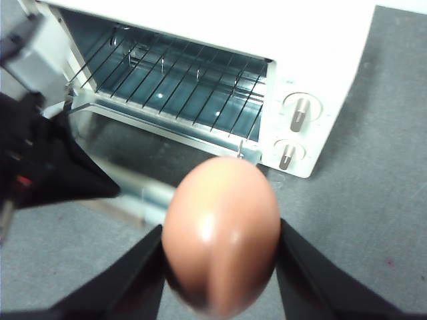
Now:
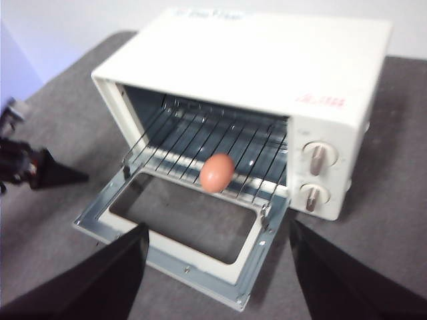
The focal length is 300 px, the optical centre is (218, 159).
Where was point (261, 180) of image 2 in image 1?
[228, 132]
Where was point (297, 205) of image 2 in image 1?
[269, 162]
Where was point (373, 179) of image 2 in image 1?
[344, 135]
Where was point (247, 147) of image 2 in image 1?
[210, 95]
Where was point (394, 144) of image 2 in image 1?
[366, 97]
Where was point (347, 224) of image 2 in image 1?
[317, 181]
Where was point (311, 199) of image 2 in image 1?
[287, 156]
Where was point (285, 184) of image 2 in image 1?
[256, 139]
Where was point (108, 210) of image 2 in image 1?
hidden
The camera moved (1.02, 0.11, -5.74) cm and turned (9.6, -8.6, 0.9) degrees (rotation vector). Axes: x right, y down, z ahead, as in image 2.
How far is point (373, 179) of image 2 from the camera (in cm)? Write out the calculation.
Same point in image 1: (344, 135)
Lens distortion: small
Without the rotation = (344, 135) rotated by (-9.6, 8.6, -0.9) degrees = (401, 183)
Disparity in x = 401 - 373 = 28 px
Pixels from centre = 401 - 218 = 183 px
Depth = (focal length * move right - pixels from centre * move ahead) / disparity = (300 * 1.02 - 183 * (-5.74)) / 28 = (306 - (-1050.42)) / 28 = 1356.42 / 28 = 48.4 cm
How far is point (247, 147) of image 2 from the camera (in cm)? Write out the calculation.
Same point in image 1: (210, 95)
Lens distortion: small
Without the rotation = (210, 95) rotated by (-9.6, 8.6, -0.9) degrees = (254, 146)
Disparity in x = 254 - 247 = 7 px, too small to triangulate
Depth by eye ≈ 53.6 cm
